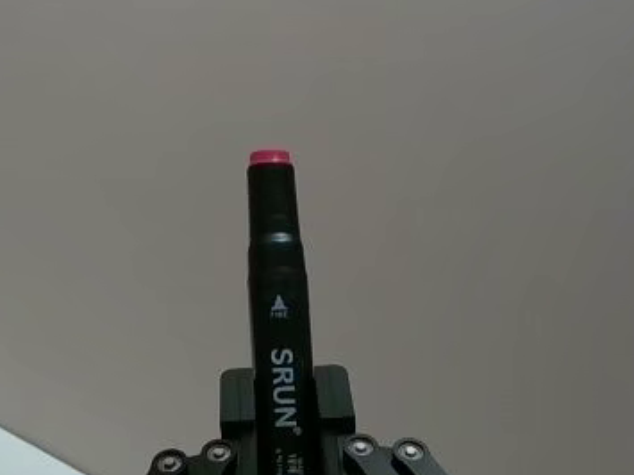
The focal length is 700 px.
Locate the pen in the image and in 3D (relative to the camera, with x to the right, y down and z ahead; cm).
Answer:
(281,290), at (-0.8, 1.1, 15.4)

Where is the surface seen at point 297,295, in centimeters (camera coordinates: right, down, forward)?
(-0.4, 1.2, 15.3)

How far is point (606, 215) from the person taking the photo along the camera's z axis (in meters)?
0.449

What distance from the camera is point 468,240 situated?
18.47 inches

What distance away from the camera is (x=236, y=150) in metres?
0.479

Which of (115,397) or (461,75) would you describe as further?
(115,397)

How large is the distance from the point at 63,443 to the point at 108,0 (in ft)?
1.212

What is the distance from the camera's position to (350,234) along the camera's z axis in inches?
18.99

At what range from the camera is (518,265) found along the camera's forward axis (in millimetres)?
469

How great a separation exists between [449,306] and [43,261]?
309 millimetres

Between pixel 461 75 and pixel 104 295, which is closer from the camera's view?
pixel 461 75

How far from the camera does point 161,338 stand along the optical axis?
21.42 inches

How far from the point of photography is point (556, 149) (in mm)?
441

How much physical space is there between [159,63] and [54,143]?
0.106 m

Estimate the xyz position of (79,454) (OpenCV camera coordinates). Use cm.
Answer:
(-20.1, 18.3, 59.6)

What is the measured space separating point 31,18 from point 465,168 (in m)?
0.321

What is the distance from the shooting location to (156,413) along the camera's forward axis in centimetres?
57.1
